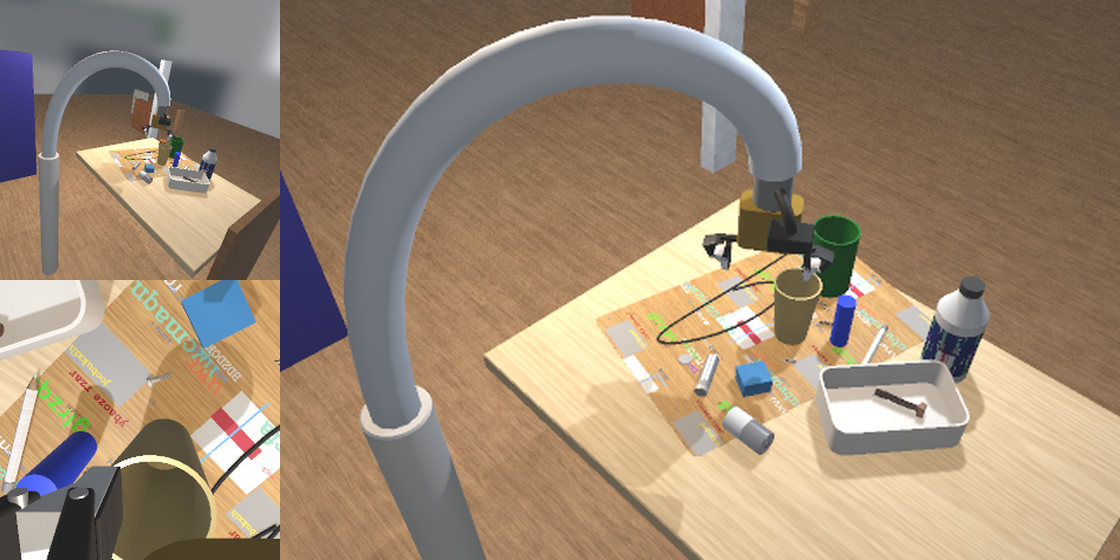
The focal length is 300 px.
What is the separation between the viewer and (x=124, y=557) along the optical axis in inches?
6.83

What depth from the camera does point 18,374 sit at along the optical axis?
259mm

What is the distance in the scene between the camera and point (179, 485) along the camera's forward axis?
232 mm

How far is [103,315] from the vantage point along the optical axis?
0.759 ft

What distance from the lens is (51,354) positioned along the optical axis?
250mm

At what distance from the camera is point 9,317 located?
9.56 inches

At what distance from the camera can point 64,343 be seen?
24.6 cm

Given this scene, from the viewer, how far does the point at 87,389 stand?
254mm

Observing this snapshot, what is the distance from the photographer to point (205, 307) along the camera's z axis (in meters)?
0.199

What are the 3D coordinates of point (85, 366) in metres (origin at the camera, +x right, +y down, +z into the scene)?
(-0.043, -0.045, 0.248)
